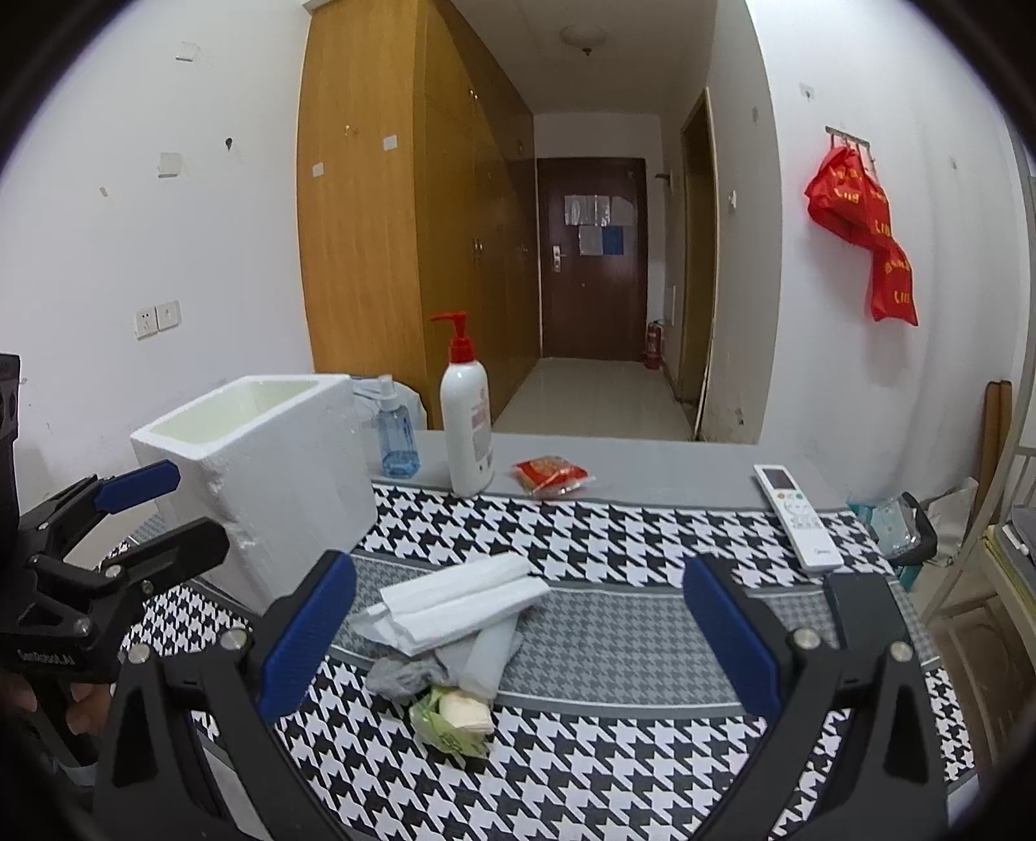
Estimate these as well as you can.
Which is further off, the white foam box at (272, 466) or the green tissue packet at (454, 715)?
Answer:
white foam box
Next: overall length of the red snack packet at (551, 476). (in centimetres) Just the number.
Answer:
8.0
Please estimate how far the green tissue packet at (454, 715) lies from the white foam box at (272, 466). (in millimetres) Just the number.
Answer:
212
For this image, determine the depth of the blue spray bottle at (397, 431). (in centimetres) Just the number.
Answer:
46.6
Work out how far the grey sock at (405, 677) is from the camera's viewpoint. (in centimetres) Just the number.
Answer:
19.3
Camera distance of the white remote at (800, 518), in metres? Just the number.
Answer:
0.330
